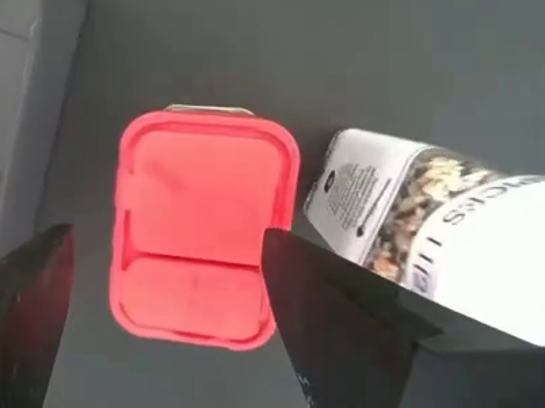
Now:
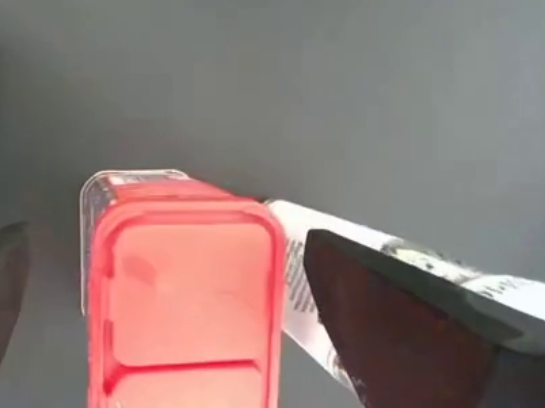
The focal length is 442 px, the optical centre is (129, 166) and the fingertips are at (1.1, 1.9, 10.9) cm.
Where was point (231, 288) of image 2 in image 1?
[240, 197]
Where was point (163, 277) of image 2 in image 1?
[177, 179]
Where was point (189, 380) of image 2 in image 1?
[195, 271]
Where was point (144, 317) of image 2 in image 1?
[158, 212]
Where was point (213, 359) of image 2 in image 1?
[218, 259]
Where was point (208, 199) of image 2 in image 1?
[226, 115]
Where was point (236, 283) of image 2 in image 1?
[246, 194]
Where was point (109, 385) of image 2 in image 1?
[125, 264]
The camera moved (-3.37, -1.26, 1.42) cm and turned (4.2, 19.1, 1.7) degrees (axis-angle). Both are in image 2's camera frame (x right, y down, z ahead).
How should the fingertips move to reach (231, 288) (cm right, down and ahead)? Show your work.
Same point in image 1: (240, 197)
Lens distortion: small
Without the rotation = (240, 197) rotated by (-4.2, -19.1, -1.7) degrees = (92, 228)
Shift in x = 92 - 231 = -139 px
Pixels from centre = 92 - 129 = -37 px
Depth = (focal length * move right - pixels from centre * move ahead) / shift = (442 * (-3.37) - (-37) * 1.42) / (-139) = (-1489.54 - (-52.54)) / (-139) = -1437 / (-139) = 10.3 cm
Right of the camera = (x - centre x) * depth / focal length = (231 - 129) * 10.3 / 442 = 2.4 cm
Down from the camera = (y - centre y) * depth / focal length = (288 - 166) * 10.3 / 442 = 2.8 cm
From the fingertips = (right, down, depth) - fingertips = (2.4, 2.8, 10.3) - (1.1, 1.9, 10.9) = (1.3, 0.9, -0.6) cm
Is that point where the fingertips would close? yes
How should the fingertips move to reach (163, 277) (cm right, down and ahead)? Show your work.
Same point in image 1: (177, 179)
Lens distortion: small
Without the rotation = (177, 179) rotated by (-4.2, -19.1, -1.7) degrees = (28, 213)
Shift in x = 28 - 163 = -135 px
Pixels from centre = 28 - 129 = -101 px
Depth = (focal length * move right - pixels from centre * move ahead) / shift = (442 * (-3.37) - (-101) * 1.42) / (-135) = (-1489.54 - (-143.42)) / (-135) = -1346.12 / (-135) = 10.0 cm
Right of the camera = (x - centre x) * depth / focal length = (163 - 129) * 10.0 / 442 = 0.8 cm
Down from the camera = (y - centre y) * depth / focal length = (277 - 166) * 10.0 / 442 = 2.5 cm
From the fingertips = (right, down, depth) - fingertips = (0.8, 2.5, 10.0) - (1.1, 1.9, 10.9) = (-0.3, 0.6, -0.9) cm
Is that point where the fingertips would close? yes
